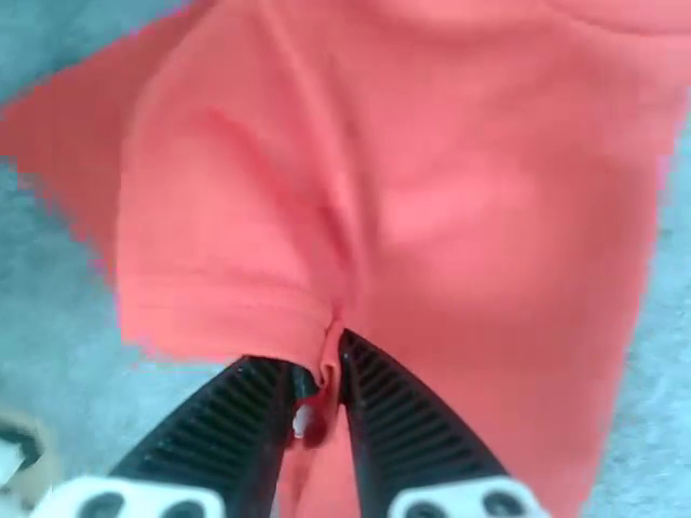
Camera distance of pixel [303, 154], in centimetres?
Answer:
15.5 centimetres
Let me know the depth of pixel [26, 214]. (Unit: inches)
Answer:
7.0 inches
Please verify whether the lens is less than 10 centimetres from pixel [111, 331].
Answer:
no
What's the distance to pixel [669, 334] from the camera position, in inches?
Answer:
7.7 inches
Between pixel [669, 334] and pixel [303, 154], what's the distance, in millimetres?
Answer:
162 millimetres
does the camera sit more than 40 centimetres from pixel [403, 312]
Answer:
no
